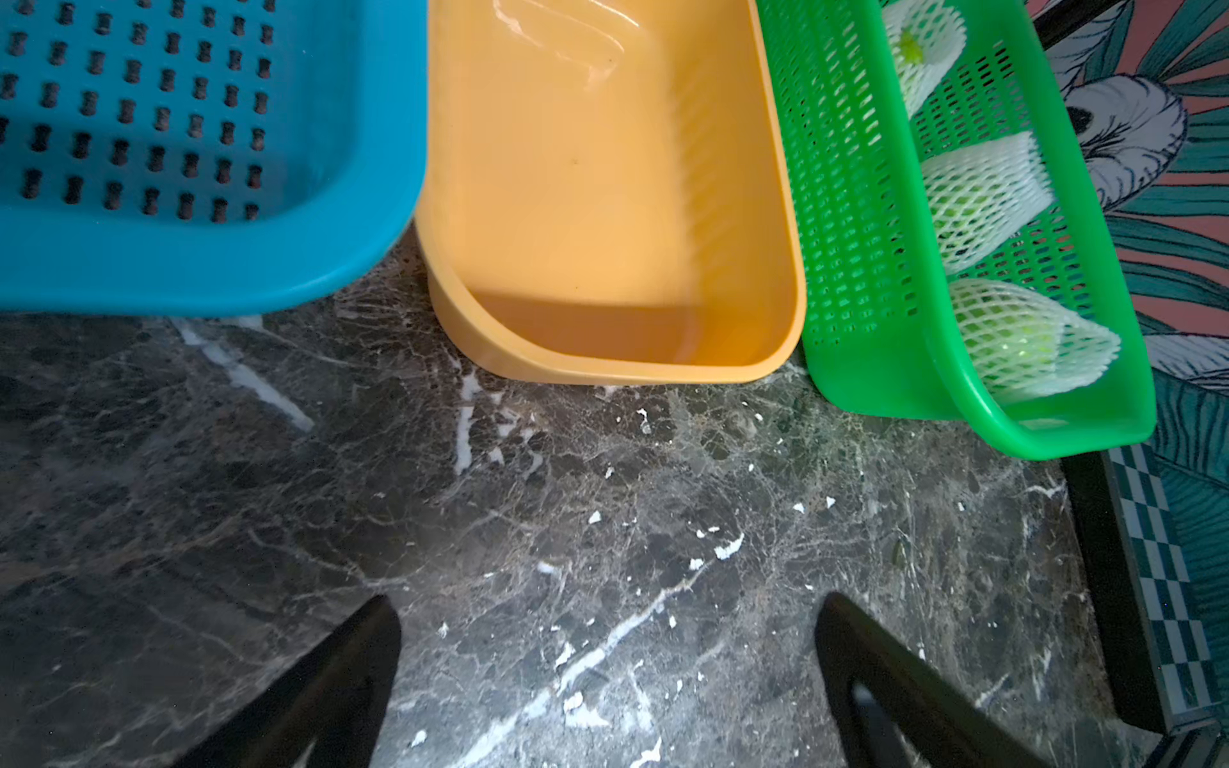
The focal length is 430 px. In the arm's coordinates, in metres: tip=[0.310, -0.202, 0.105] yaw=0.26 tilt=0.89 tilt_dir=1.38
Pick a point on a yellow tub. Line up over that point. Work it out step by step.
Yellow tub: pixel (608, 233)
Going straight down, the gripper lands at: (498, 573)
Gap right in the picture ≈ 0.045 m
Gap up in the picture ≈ 0.154 m
Picture right, in the arm's axes = (cos(yaw), sin(yaw)) = (cos(0.26), sin(0.26)) = (0.966, 0.257)
Picture up, in the arm's axes = (-sin(yaw), cos(yaw)) = (-0.257, 0.966)
Move = gap right × picture right + gap up × picture up = 0.045 × (0.966, 0.257) + 0.154 × (-0.257, 0.966) = (0.004, 0.160) m
Target = tip + move = (0.310, -0.202) + (0.004, 0.160) = (0.314, -0.042) m
Distance to move = √(0.004² + 0.160²) = 0.160 m
Lined up before moving (within 0.02 m)? 0.160 ≥ 0.02, so no
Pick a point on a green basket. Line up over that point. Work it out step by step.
Green basket: pixel (890, 363)
Going straight down, the gripper lands at: (498, 573)
Gap right in the picture ≈ 0.177 m
Gap up in the picture ≈ 0.089 m
Picture right, in the arm's axes = (cos(yaw), sin(yaw)) = (cos(0.26), sin(0.26)) = (0.966, 0.257)
Picture up, in the arm's axes = (-sin(yaw), cos(yaw)) = (-0.257, 0.966)
Move = gap right × picture right + gap up × picture up = 0.177 × (0.966, 0.257) + 0.089 × (-0.257, 0.966) = (0.148, 0.131) m
Target = tip + move = (0.310, -0.202) + (0.148, 0.131) = (0.458, -0.071) m
Distance to move = √(0.148² + 0.131²) = 0.198 m
Lined up before moving (within 0.02 m)? 0.198 ≥ 0.02, so no
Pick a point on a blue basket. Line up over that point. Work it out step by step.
Blue basket: pixel (215, 132)
Going straight down, the gripper lands at: (498, 573)
Gap right in the picture ≈ -0.115 m
Gap up in the picture ≈ 0.147 m
Picture right, in the arm's axes = (cos(yaw), sin(yaw)) = (cos(0.26), sin(0.26)) = (0.966, 0.257)
Picture up, in the arm's axes = (-sin(yaw), cos(yaw)) = (-0.257, 0.966)
Move = gap right × picture right + gap up × picture up = -0.115 × (0.966, 0.257) + 0.147 × (-0.257, 0.966) = (-0.149, 0.112) m
Target = tip + move = (0.310, -0.202) + (-0.149, 0.112) = (0.161, -0.090) m
Distance to move = √((-0.149)² + 0.112²) = 0.186 m
Lined up before moving (within 0.02 m)? 0.186 ≥ 0.02, so no
